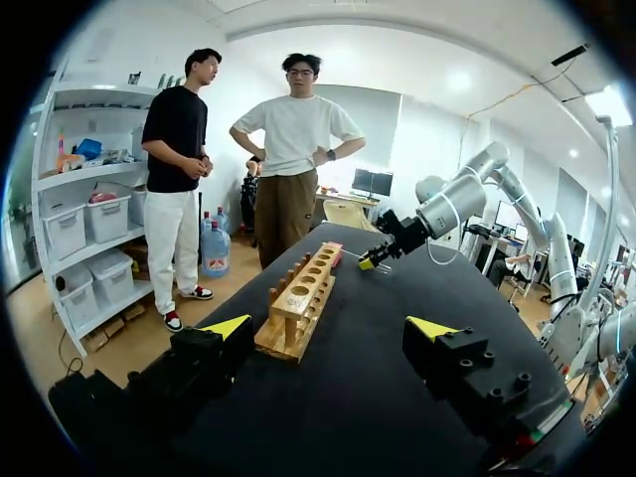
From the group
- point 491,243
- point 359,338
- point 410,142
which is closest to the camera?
point 359,338

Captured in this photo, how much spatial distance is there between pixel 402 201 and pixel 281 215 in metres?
2.043

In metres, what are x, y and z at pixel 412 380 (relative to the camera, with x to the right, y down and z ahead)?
(0.114, 0.183, 0.219)

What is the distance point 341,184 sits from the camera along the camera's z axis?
9.353ft

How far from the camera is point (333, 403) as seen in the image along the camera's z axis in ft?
0.594

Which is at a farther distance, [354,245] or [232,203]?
[232,203]

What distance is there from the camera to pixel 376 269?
1.859ft

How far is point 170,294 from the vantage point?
1.040 meters

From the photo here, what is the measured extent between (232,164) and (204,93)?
3.322ft

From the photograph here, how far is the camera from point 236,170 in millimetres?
2419

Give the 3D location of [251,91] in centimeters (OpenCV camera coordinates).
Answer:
(-99.8, -198.5, 209.5)

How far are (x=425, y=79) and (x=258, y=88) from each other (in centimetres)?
214.4

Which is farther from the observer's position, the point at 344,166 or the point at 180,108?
the point at 344,166

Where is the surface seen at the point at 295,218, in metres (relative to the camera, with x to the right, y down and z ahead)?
(-0.183, -0.141, 1.176)

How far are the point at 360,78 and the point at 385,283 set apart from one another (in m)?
2.701

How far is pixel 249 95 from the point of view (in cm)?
209.6

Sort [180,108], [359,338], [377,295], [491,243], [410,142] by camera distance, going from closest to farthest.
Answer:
[359,338] < [377,295] < [180,108] < [491,243] < [410,142]

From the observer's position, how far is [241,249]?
2356 mm

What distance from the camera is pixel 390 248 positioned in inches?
19.77

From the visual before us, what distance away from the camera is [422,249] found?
0.829m

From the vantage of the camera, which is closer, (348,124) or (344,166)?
(348,124)

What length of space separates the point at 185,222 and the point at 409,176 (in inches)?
103.33

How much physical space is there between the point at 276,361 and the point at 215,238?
5.389 feet
